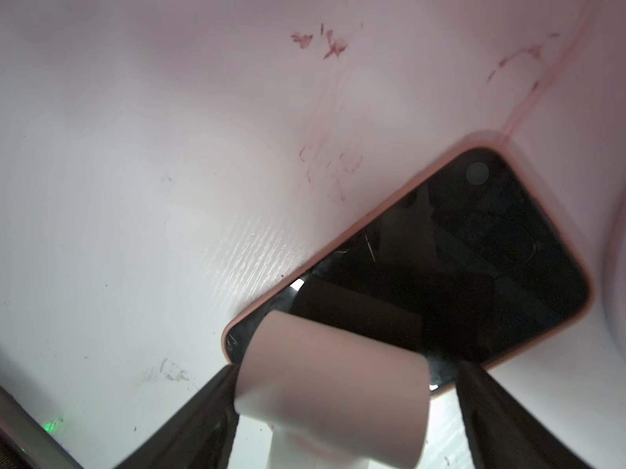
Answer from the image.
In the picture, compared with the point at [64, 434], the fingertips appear higher.
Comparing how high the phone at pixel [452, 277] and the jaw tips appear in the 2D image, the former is higher.
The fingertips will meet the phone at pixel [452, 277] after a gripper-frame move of 4.2 centimeters right, 2.4 centimeters up and 2.6 centimeters forward.
